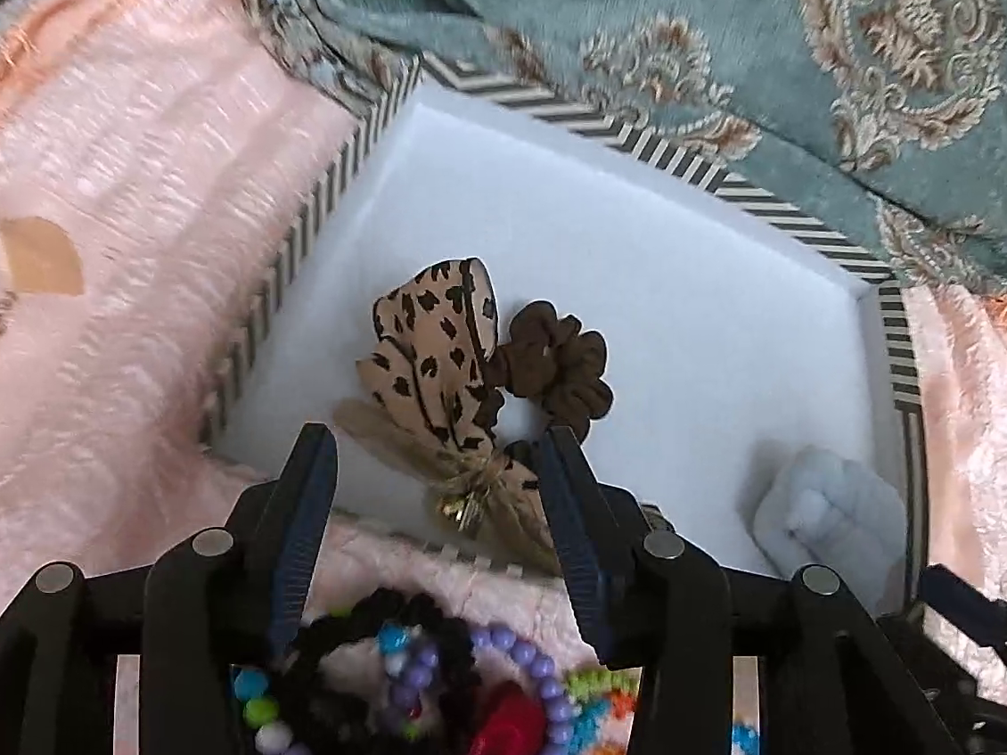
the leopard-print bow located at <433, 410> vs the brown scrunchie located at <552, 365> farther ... The brown scrunchie.
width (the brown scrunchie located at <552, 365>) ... 5 cm.
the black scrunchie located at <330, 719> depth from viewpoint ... 12 cm.
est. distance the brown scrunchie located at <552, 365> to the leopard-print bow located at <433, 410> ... 6 cm.
